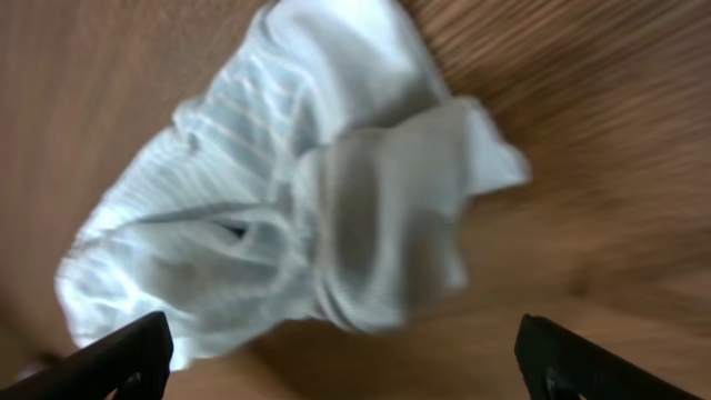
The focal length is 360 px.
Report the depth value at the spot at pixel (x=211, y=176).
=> approx. 16 centimeters
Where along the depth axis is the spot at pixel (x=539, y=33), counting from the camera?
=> approx. 8 centimeters
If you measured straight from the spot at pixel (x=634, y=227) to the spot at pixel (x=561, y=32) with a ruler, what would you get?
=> approx. 5 centimeters
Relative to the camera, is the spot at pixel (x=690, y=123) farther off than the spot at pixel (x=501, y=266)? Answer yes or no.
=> no
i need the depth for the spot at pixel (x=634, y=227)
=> approx. 9 centimeters
